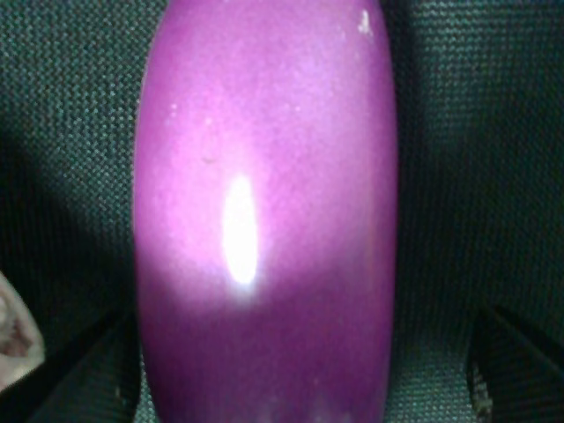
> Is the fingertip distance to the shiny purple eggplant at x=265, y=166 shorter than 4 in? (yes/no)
Yes
